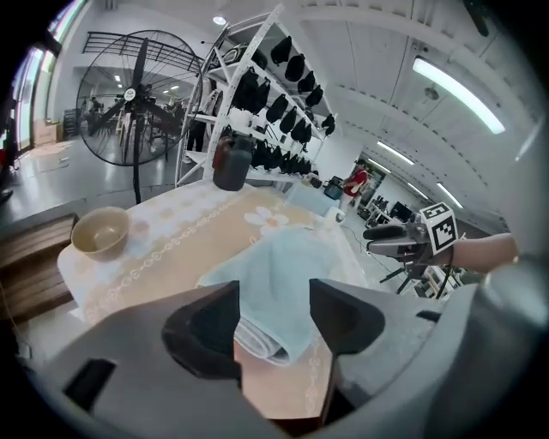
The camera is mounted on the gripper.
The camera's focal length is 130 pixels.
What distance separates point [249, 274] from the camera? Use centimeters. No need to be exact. 21cm
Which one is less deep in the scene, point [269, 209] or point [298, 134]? point [269, 209]
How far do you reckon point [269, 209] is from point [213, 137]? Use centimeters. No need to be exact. 64cm
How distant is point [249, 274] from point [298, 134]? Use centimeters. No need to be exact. 156cm
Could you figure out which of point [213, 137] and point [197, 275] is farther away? point [213, 137]
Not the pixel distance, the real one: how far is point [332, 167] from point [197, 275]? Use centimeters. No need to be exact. 620cm
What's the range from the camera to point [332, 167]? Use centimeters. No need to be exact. 530cm
